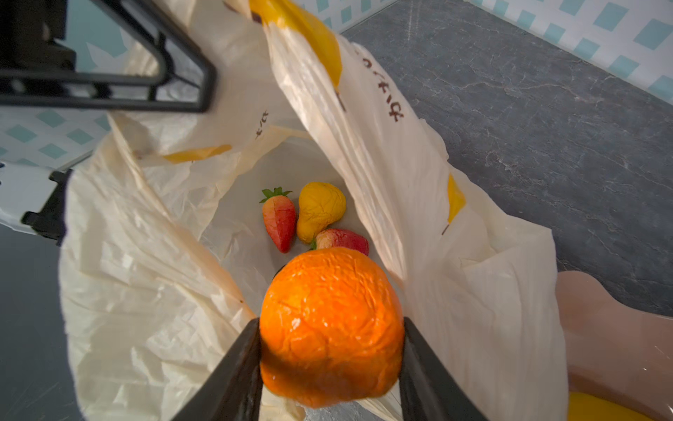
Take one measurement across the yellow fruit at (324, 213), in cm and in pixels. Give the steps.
True size ≈ 5.9 cm
Opposite edges: (299, 211), (343, 215)
Apparent size = sqrt((343 - 299)^2 + (215 - 211)^2) = 44 px
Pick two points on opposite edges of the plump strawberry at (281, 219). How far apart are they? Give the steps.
True size ≈ 4.3 cm
Opposite edges: (264, 223), (295, 216)
Apparent size = sqrt((295 - 264)^2 + (223 - 216)^2) = 32 px
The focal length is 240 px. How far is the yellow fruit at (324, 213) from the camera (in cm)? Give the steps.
Distance = focal length * true size / apparent size = 240 * 5.9 / 44 = 32.2 cm
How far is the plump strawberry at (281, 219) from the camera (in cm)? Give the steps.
Distance = focal length * true size / apparent size = 240 * 4.3 / 32 = 32.2 cm
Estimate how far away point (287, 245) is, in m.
0.324
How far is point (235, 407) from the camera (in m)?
0.071
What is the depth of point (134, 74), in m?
0.076
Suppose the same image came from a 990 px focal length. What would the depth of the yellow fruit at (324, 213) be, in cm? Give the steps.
Distance = focal length * true size / apparent size = 990 * 5.9 / 44 = 132.8 cm
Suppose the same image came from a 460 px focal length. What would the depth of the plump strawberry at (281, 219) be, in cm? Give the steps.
Distance = focal length * true size / apparent size = 460 * 4.3 / 32 = 61.8 cm
